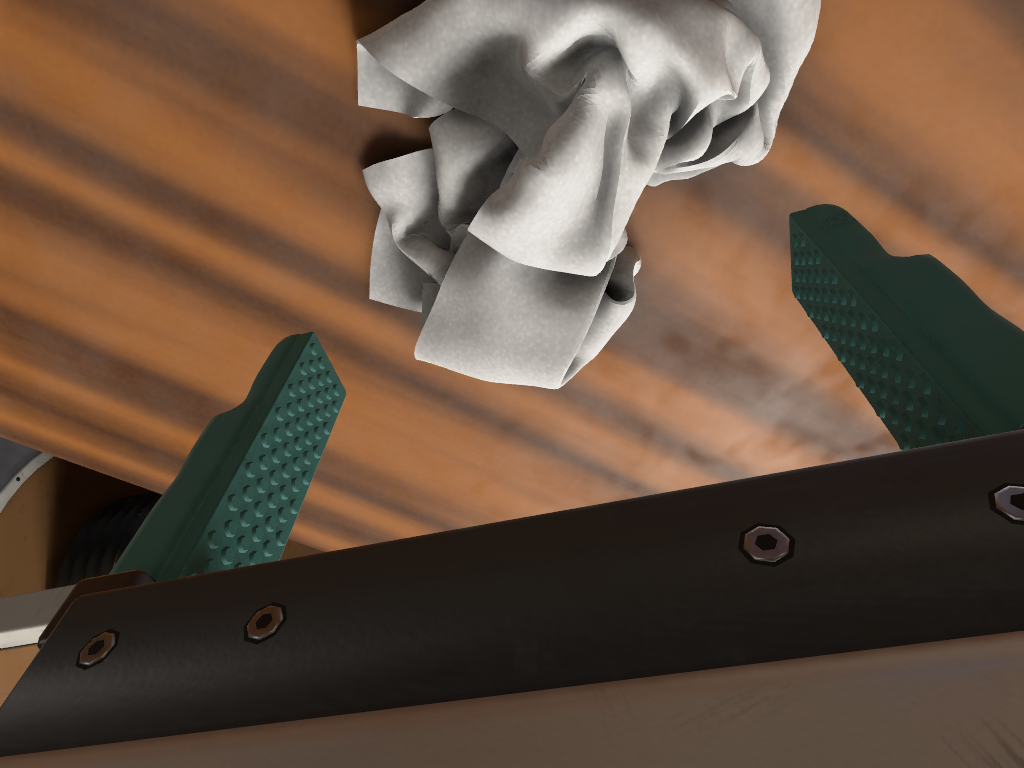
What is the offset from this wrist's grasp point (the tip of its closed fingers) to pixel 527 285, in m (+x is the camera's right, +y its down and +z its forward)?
(-0.002, -0.021, 0.097)

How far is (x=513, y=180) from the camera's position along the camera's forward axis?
0.701ft

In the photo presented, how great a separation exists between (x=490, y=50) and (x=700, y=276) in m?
0.130

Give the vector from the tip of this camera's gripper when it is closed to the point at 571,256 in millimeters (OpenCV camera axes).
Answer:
(14, -30, 84)

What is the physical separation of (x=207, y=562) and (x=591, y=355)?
19.5cm

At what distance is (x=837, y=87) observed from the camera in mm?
238

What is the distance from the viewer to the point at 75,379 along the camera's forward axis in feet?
1.077

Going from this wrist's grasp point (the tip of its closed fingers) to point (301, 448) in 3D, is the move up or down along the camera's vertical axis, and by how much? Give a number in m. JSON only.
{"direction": "down", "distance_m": 0.031}

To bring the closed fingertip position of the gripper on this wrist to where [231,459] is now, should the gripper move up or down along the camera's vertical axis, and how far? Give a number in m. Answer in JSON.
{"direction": "down", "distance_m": 0.031}

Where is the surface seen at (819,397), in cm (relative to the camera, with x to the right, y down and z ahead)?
(15.4, 0.7, 32.1)

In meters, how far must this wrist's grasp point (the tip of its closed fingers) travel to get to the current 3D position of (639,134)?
0.101

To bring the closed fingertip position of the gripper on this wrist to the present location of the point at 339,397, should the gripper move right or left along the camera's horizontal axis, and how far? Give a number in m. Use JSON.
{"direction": "left", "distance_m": 0.052}

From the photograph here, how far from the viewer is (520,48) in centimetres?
20.9

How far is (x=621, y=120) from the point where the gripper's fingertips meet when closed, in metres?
0.093

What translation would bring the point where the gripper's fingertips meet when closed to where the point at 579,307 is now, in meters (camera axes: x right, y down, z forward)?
(0.019, -0.013, 0.099)

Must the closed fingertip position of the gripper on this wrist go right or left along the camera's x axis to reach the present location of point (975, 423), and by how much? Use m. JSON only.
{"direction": "right", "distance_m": 0.049}

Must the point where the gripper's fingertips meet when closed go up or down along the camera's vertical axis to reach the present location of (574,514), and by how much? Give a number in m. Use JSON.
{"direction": "down", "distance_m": 0.031}

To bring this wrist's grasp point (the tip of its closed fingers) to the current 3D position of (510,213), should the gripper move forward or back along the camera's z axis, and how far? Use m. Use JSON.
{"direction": "forward", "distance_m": 0.063}

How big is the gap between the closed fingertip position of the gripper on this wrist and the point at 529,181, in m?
0.074
